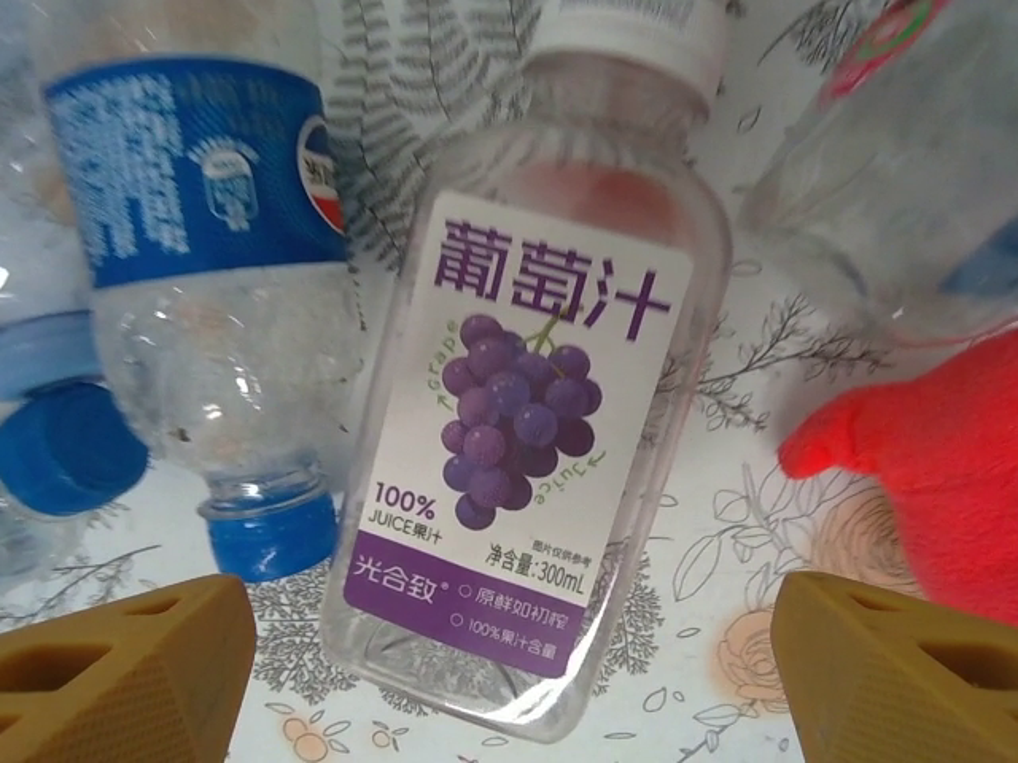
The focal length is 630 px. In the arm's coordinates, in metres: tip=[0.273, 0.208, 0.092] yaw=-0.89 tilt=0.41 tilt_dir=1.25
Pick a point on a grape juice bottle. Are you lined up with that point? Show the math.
Grape juice bottle: pixel (533, 429)
Where the gripper would land: (553, 525)
Error right in the image ≈ -0.004 m
Error up in the image ≈ 0.020 m
Image right, in the arm's axes = (cos(yaw), sin(yaw)) = (cos(-0.89), sin(-0.89)) = (0.629, -0.777)
Image up, in the arm's axes = (-sin(yaw), cos(yaw)) = (0.777, 0.629)
Move = error right · image right + error up · image up = -0.004 · (0.629, -0.777) + 0.020 · (0.777, 0.629) = (0.013, 0.016) m
Goal = tip + move = (0.273, 0.208) + (0.013, 0.016) = (0.286, 0.224) m
Distance to move = √(0.013² + 0.016²) = 0.021 m
Lined up (within 0.02 m)? 0.021 ≥ 0.02, so no
